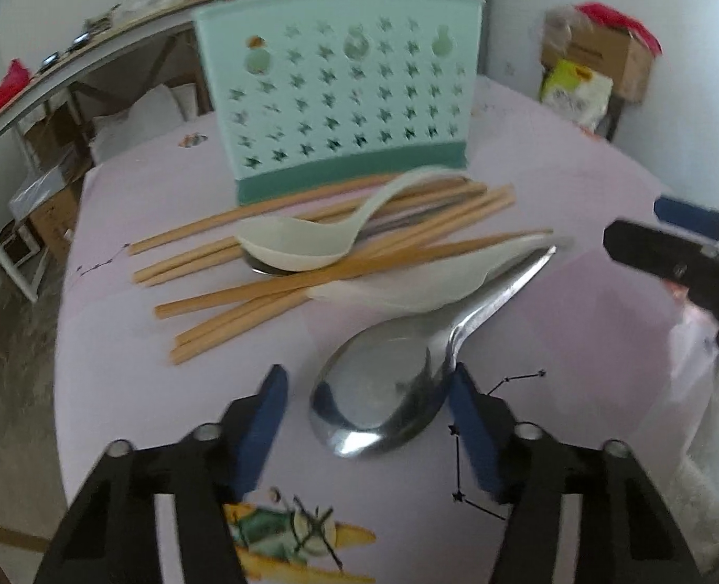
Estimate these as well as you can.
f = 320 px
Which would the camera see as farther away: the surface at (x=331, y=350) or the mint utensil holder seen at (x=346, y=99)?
the mint utensil holder seen at (x=346, y=99)
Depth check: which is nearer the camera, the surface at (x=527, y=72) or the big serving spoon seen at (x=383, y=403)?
the big serving spoon seen at (x=383, y=403)
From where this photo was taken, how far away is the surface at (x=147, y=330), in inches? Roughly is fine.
6 inches
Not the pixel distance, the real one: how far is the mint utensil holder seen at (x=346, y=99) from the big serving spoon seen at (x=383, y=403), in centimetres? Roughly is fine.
18 centimetres
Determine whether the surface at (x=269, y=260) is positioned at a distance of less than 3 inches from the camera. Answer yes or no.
no
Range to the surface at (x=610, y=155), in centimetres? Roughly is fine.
29 centimetres
